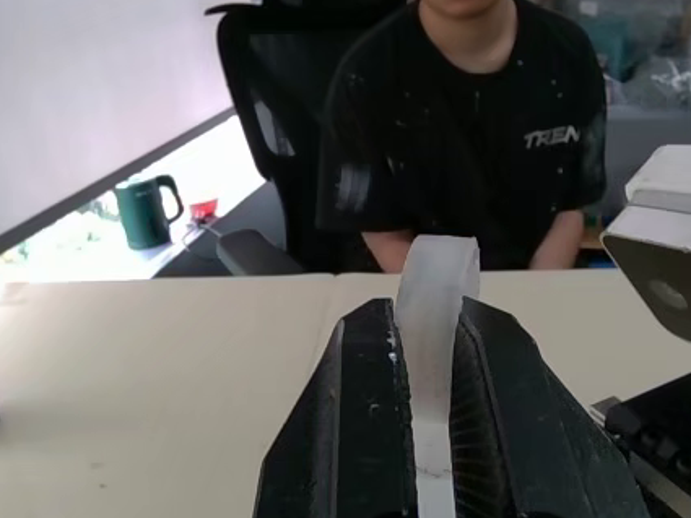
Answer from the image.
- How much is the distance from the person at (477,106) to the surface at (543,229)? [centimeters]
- Approximately 24.0 cm
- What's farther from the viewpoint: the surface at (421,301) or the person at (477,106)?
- The person at (477,106)
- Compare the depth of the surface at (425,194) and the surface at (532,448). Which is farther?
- The surface at (425,194)
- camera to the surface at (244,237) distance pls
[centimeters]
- Approximately 107.2 cm
